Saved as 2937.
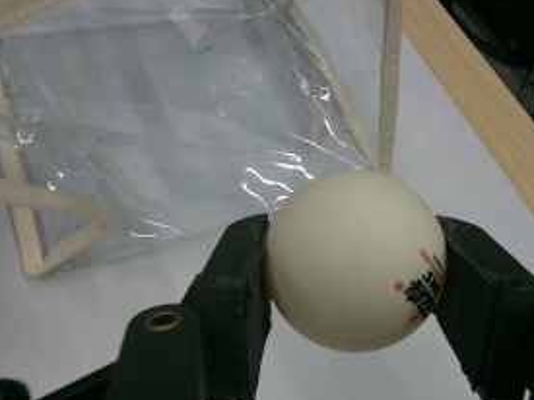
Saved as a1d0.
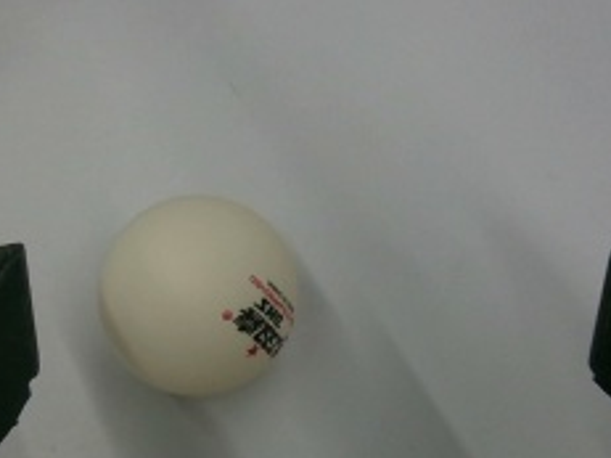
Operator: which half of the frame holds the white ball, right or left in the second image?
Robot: left
